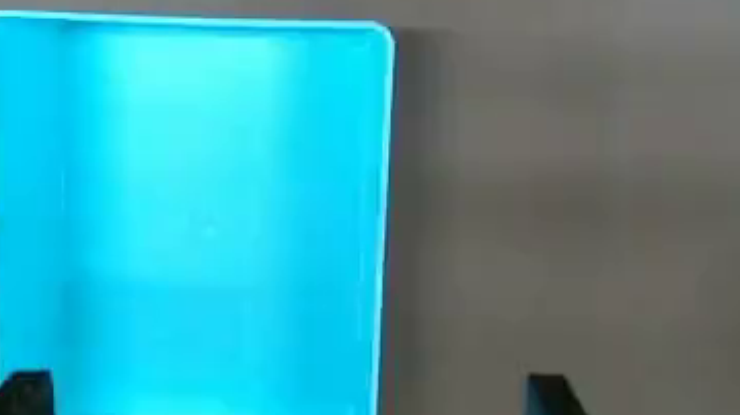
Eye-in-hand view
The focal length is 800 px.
What direction, left or right, puts the gripper in line with the blue tray at (190,167)?
1) right
2) left
=> 2
Along the gripper's pointing direction, how far is the fingertip plane from the blue tray at (190,167)?
1) 0.254 m
2) 0.154 m
3) 0.418 m
4) 0.093 m
=> 3
